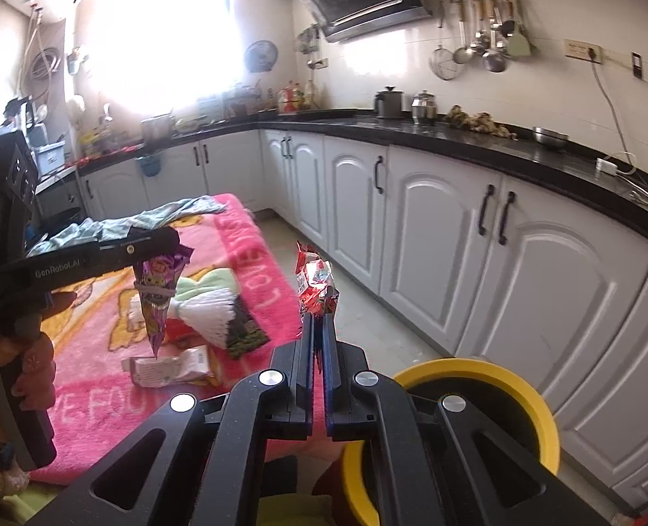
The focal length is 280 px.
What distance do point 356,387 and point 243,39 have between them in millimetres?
2593

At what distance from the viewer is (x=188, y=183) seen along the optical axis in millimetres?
1611

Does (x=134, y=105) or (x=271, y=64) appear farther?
(x=271, y=64)

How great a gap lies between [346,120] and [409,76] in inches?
18.85

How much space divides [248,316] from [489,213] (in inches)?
22.15

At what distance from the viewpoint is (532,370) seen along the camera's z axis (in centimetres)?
54.3

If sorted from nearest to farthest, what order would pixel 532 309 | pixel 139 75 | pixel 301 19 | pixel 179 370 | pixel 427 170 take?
pixel 179 370, pixel 532 309, pixel 427 170, pixel 139 75, pixel 301 19

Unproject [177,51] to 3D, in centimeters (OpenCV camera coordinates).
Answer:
(-113.7, -164.2, 150.4)

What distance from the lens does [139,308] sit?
0.29 metres

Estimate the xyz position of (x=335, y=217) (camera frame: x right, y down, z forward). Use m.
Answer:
(0.053, -0.201, 1.230)

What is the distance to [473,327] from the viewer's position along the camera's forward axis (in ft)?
2.34

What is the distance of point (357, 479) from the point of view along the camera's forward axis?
225 mm

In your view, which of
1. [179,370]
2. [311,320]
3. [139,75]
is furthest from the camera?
[139,75]

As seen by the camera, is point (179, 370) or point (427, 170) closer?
point (179, 370)

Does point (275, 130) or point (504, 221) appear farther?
point (275, 130)

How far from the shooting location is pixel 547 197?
42.1 cm

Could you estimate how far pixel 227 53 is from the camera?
5.654ft

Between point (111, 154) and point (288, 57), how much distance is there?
65.47 inches

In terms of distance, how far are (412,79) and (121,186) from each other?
1802mm

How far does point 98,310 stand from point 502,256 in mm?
850

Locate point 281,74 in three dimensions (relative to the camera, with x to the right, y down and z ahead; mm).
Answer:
(-360, -1620, 2006)

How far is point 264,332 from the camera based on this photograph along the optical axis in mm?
333

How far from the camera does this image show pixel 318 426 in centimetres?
24.2
